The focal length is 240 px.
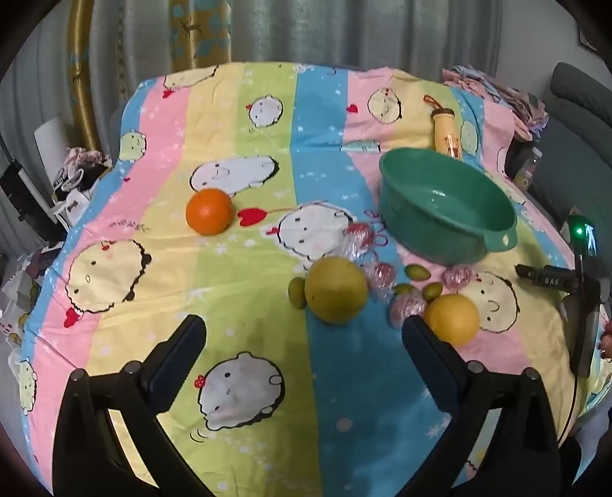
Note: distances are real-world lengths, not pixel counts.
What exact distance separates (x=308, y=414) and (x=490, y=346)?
199 mm

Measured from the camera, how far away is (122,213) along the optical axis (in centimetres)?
20.9

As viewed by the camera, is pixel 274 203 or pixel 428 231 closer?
pixel 428 231

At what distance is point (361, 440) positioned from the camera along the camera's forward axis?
120 millimetres

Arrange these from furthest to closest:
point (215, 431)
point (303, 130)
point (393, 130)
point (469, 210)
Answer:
point (393, 130), point (303, 130), point (469, 210), point (215, 431)

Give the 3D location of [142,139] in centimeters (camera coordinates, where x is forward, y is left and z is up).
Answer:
(31.9, 30.3, 20.4)

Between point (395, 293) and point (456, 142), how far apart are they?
447 millimetres

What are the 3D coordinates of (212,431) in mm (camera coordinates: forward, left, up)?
(112, 63, -122)

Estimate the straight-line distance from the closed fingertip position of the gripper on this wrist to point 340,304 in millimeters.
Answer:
34

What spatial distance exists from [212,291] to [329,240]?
123mm

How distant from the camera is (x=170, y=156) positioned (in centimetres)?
29.8

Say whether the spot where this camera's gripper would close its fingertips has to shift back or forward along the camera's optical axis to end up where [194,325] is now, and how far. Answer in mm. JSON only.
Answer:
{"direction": "back", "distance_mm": 39}

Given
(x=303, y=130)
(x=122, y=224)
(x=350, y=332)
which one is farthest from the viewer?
(x=303, y=130)

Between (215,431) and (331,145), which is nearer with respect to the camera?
(215,431)

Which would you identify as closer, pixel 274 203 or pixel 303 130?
pixel 274 203

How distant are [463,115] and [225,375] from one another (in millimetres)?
736

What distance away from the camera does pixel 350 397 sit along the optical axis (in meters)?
0.144

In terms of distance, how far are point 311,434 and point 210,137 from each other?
1.411 feet

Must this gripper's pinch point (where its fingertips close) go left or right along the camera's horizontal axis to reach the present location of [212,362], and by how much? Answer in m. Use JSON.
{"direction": "left", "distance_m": 0.068}

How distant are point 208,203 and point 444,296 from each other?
23.4 cm

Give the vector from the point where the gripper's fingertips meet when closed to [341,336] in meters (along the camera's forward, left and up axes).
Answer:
(0.044, -0.028, -0.034)

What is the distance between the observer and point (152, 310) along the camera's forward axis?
0.157 m

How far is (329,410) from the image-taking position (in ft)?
0.447

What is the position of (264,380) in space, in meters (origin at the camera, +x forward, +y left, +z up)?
(0.144, 0.030, -0.092)

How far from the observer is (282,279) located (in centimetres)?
19.9

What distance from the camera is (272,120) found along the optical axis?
0.414m

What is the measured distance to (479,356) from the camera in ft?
0.555
